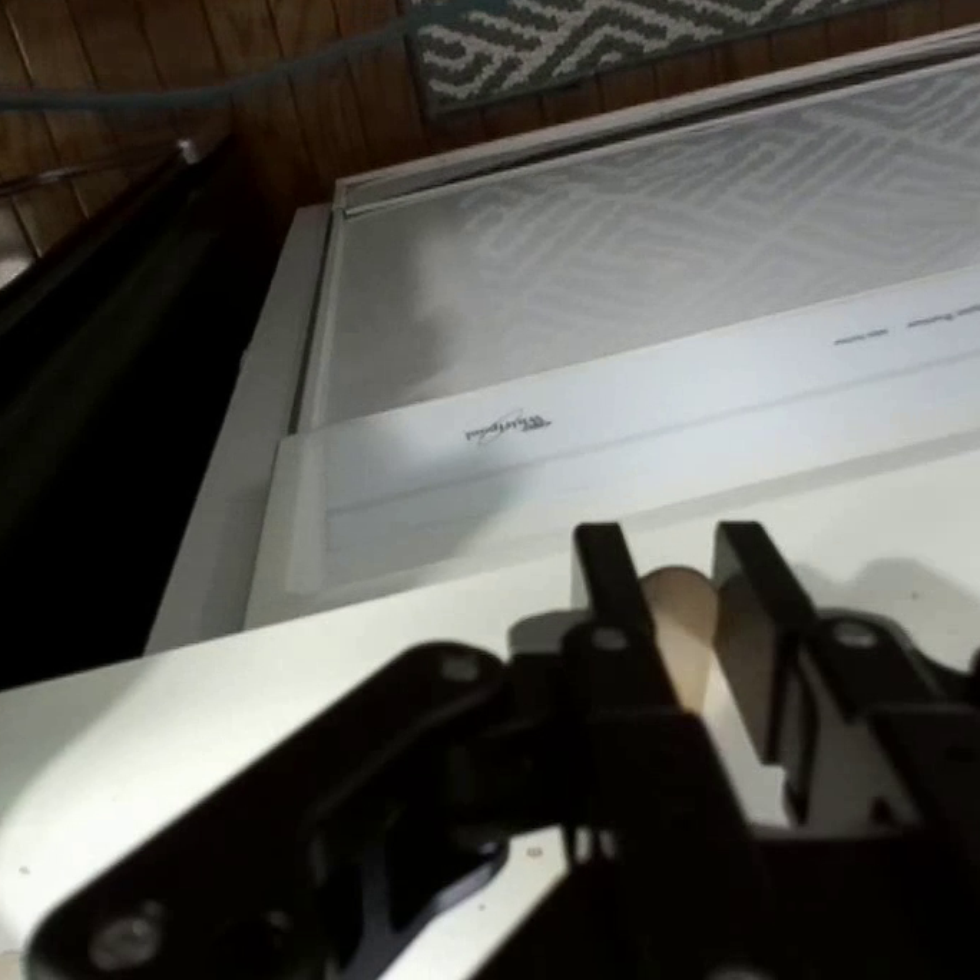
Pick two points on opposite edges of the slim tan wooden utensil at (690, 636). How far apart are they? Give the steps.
Actual size ≈ 2.4 cm
Edge pixels: (674, 567), (706, 702)
Size in pixels = √((706 - 674)² + (702 - 567)²) = 139 px
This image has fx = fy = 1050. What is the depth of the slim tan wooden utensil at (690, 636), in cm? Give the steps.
Depth = focal length · actual size / size in pixels = 1050 · 2.4 / 139 = 18.1 cm
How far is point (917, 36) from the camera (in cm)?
100.7
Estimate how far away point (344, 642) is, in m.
0.207
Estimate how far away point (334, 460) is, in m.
0.355
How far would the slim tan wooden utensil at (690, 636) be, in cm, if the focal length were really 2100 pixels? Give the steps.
Depth = focal length · actual size / size in pixels = 2100 · 2.4 / 139 = 36.3 cm
